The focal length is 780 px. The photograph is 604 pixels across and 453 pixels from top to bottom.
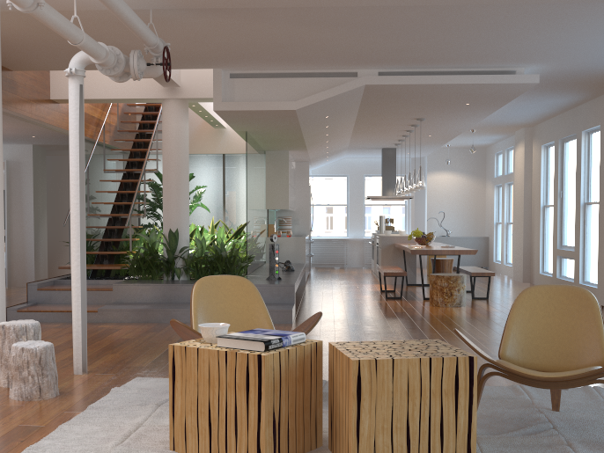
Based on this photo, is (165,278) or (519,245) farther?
(519,245)

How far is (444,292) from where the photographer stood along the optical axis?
32.3 ft

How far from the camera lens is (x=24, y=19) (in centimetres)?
629

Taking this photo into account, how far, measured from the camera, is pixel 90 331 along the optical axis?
25.2ft

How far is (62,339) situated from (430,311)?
4350 mm

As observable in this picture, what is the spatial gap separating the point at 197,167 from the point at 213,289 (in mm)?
9054

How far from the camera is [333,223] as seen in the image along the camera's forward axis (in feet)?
60.2

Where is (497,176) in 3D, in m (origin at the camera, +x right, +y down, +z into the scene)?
(4.13, -1.06, 16.68)

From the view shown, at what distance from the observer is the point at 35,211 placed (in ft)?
42.4

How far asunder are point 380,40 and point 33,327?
12.9 feet

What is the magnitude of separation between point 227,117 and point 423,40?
106 inches

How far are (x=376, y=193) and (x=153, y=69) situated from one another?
1263 centimetres

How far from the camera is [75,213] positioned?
5.48m

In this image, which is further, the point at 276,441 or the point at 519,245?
the point at 519,245

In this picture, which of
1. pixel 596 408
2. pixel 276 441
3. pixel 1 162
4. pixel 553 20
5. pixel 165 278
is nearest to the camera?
pixel 276 441

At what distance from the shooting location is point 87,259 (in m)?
10.5

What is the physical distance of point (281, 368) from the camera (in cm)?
344

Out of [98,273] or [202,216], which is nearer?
[98,273]

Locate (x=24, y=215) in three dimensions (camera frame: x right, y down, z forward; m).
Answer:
(-4.59, -0.19, 12.84)

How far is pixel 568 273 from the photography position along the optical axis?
38.6ft

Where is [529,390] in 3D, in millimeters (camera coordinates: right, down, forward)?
(1449, 1043, 4958)

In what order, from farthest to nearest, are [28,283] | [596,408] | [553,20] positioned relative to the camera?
[28,283] → [553,20] → [596,408]

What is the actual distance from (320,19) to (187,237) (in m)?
4.04
